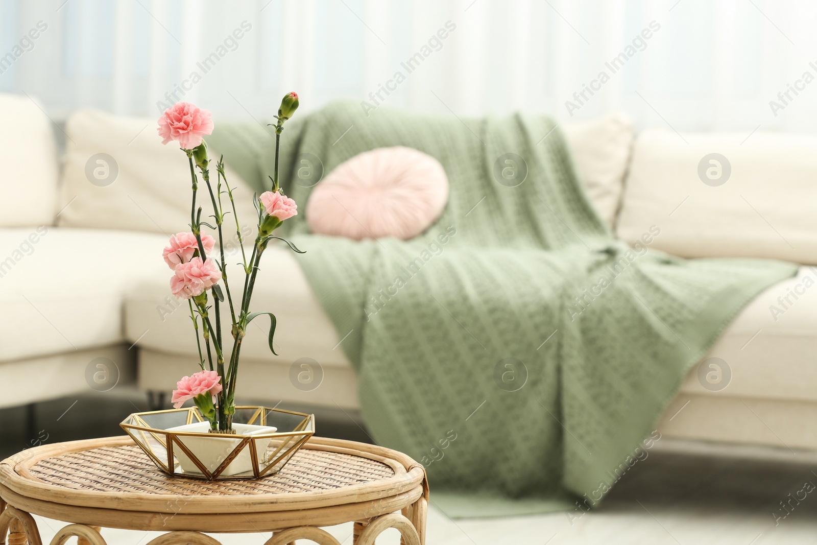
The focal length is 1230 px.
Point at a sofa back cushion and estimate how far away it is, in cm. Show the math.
Pixel: (137, 180)
Endpoints: (66, 157), (256, 217)
Apparent size = √((256 - 66)² + (217 - 157)²) = 199 px
Actual size ≈ 54.5 cm
Distance = focal length × actual size / apparent size = 1230 × 54.5 / 199 = 336.9 cm
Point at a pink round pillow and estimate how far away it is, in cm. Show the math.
Pixel: (380, 195)
Endpoints: (306, 212), (447, 181)
Apparent size = √((447 - 306)² + (212 - 181)²) = 144 px
Actual size ≈ 35.7 cm
Distance = focal length × actual size / apparent size = 1230 × 35.7 / 144 = 304.9 cm
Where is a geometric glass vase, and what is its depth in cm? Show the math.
Pixel: (220, 449)
Endpoints: (136, 441), (314, 433)
Apparent size = √((314 - 136)² + (441 - 433)²) = 178 px
Actual size ≈ 24.6 cm
Distance = focal length × actual size / apparent size = 1230 × 24.6 / 178 = 170.0 cm
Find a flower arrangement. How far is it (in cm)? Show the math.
Pixel: (212, 264)
Endpoints: (210, 114), (215, 430)
Apparent size = √((215 - 210)² + (430 - 114)²) = 316 px
Actual size ≈ 43.3 cm
Distance = focal length × actual size / apparent size = 1230 × 43.3 / 316 = 168.5 cm
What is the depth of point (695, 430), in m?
2.480
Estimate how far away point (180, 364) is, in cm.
272.0
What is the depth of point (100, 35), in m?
3.901
